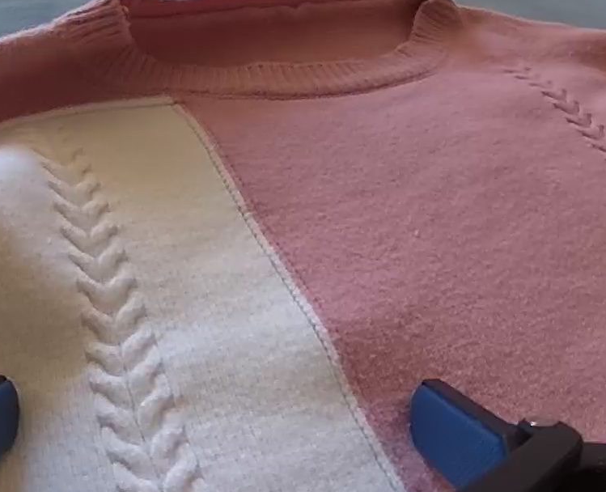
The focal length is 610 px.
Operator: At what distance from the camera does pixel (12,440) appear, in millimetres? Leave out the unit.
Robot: 123
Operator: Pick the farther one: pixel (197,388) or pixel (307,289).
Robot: pixel (307,289)
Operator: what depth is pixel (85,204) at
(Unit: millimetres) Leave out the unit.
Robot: 185
